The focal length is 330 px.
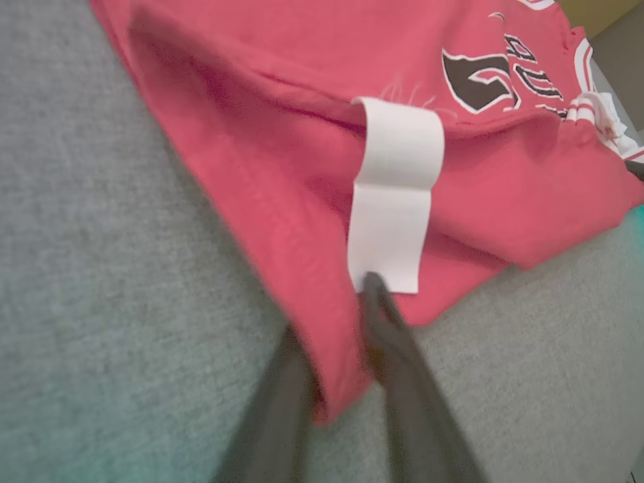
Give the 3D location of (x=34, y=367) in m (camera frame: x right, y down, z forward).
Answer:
(-0.061, 0.027, 0.070)

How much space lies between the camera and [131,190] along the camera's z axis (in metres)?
0.090

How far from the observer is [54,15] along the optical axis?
0.320 ft

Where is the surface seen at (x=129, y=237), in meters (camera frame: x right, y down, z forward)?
(-0.049, -0.001, 0.086)

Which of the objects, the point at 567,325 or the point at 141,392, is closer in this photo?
the point at 141,392

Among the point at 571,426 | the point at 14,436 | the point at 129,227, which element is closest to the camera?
the point at 14,436

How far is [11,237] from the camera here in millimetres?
76

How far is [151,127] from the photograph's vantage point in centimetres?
9.8

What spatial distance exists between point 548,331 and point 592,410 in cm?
5.6

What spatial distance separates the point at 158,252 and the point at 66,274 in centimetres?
2.0

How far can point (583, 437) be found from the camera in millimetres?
154

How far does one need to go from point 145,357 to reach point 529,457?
159mm

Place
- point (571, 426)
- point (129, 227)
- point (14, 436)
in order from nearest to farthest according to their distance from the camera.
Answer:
point (14, 436) < point (129, 227) < point (571, 426)

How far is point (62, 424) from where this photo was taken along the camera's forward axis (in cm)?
6.9

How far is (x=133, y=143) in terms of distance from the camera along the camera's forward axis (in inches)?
3.72

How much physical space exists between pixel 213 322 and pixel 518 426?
0.137m

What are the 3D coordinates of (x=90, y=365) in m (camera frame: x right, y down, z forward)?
(-0.052, 0.028, 0.075)

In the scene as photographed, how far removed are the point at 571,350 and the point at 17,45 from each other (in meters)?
0.257

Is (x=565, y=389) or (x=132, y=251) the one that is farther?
(x=565, y=389)

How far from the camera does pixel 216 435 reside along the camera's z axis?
3.20 inches

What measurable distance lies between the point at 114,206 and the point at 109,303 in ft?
0.081

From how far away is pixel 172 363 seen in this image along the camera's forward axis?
0.268 feet

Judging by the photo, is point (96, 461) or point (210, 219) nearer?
point (96, 461)
